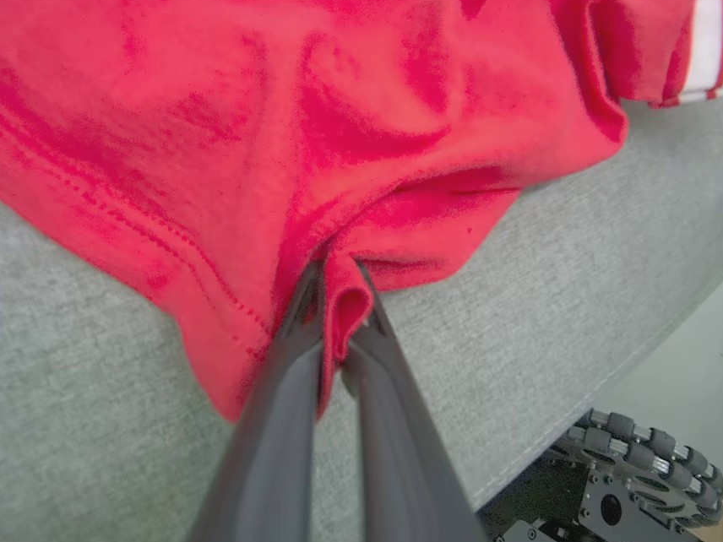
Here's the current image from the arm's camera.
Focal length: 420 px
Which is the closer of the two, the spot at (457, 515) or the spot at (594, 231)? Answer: The spot at (457, 515)
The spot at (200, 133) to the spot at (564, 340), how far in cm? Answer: 14.5 cm
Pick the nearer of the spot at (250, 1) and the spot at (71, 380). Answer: The spot at (71, 380)
